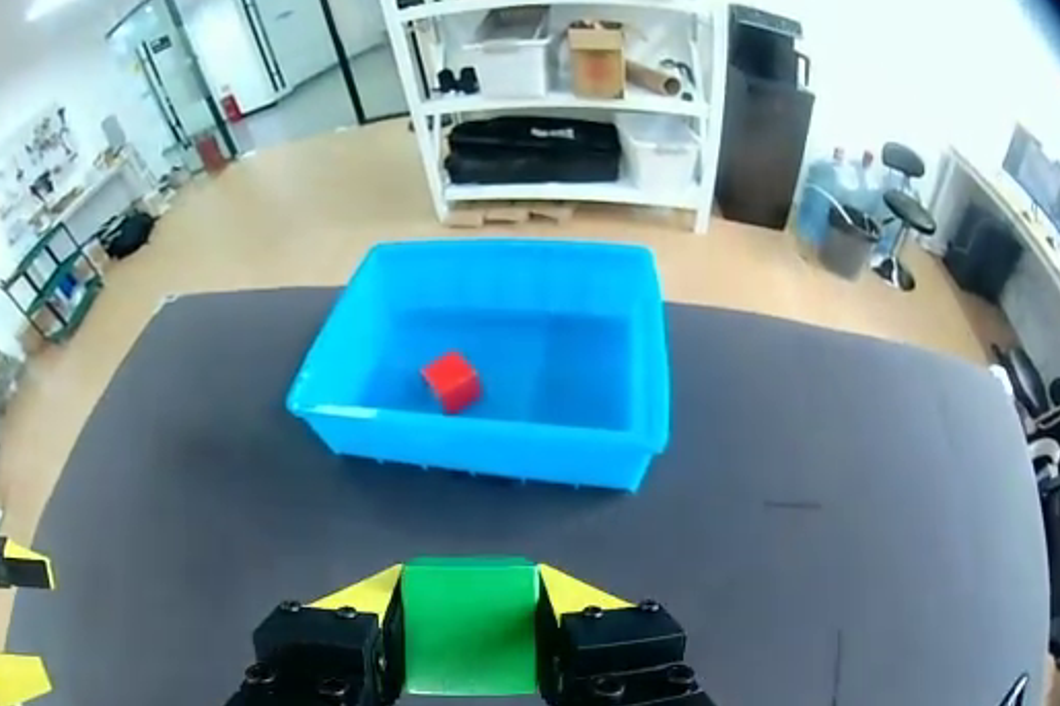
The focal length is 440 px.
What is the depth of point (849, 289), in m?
1.260
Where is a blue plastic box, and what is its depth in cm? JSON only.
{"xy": [556, 322], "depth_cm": 35.5}
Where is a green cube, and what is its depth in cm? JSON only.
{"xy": [470, 606], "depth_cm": 9.4}
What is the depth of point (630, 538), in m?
0.251
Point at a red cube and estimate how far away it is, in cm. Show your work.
Pixel: (451, 377)
Edge pixels: (441, 359), (468, 405)
Size in pixels = sqrt((468 - 441)^2 + (405 - 359)^2) = 53 px
Real size ≈ 3.8 cm
Distance = focal length * real size / size in pixels = 440 * 3.8 / 53 = 31.5 cm
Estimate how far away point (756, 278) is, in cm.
134.0
